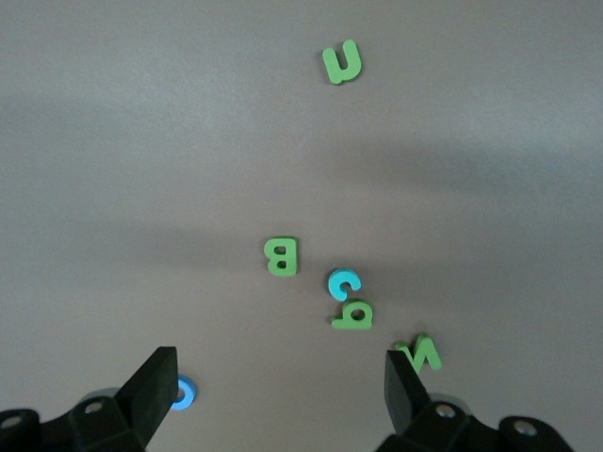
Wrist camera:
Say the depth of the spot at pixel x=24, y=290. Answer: 0.312 m
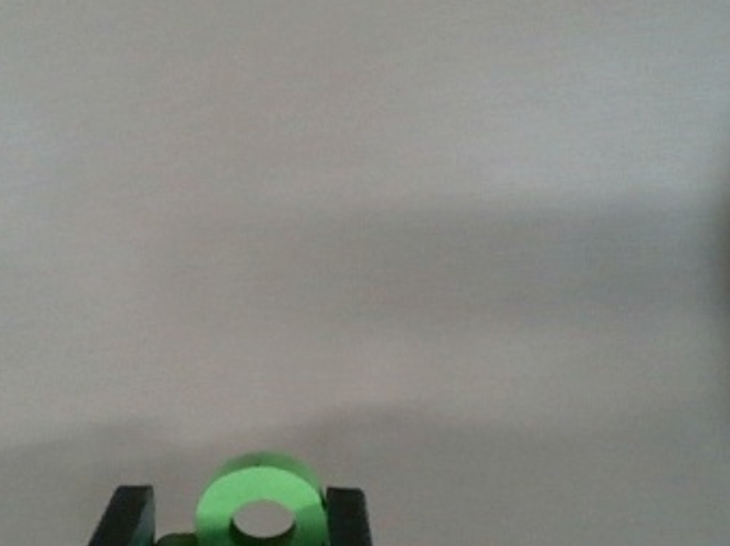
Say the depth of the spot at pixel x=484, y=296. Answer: 0.218 m
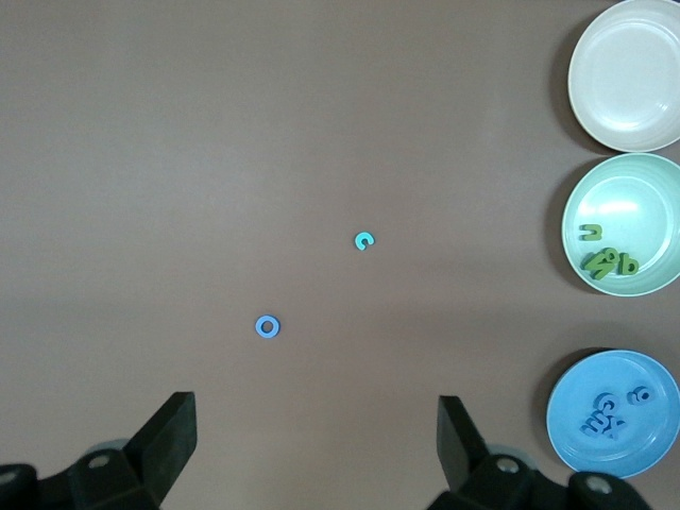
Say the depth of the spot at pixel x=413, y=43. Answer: 0.555 m
